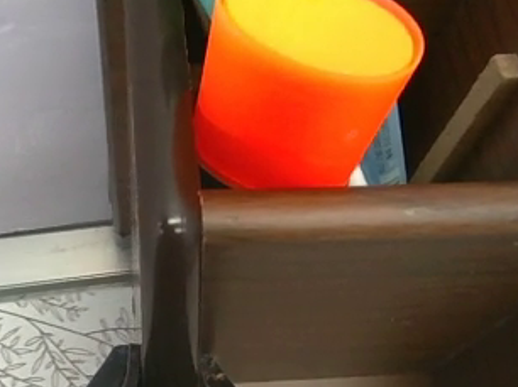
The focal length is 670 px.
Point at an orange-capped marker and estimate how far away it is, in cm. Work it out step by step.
Pixel: (314, 54)
Edge pixels: (205, 64), (397, 98)
Size in the image = sqrt((397 - 205)**2 + (98 - 64)**2) = 195 px
Real size ~ 3.1 cm
Distance = focal length * real size / size in the image = 670 * 3.1 / 195 = 10.7 cm
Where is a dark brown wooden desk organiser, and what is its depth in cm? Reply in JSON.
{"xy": [434, 328], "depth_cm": 14.2}
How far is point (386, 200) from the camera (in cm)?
10.4
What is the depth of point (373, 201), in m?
0.104
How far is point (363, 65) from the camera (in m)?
0.101
